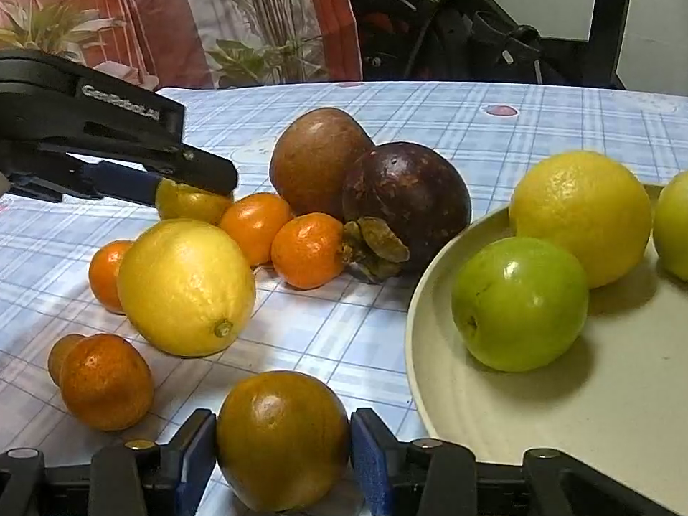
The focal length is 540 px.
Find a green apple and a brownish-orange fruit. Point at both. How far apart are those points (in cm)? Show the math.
Green apple: at (521, 303), depth ≈ 15.6 cm
Brownish-orange fruit: at (281, 440), depth ≈ 12.5 cm
Gap in the image plane ≈ 8.1 cm
Depth gap = 15.6 - 12.5 = 3.1 cm
Distance = √(gap in the image plane² + depth gap²) = √(8.1² + 3.1²) = 8.7 cm
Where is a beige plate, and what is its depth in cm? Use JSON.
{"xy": [679, 425], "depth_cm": 13.8}
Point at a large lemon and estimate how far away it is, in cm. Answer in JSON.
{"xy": [188, 285], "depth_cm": 20.2}
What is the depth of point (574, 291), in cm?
15.7
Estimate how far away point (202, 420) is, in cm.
12.8
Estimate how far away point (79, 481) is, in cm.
8.7
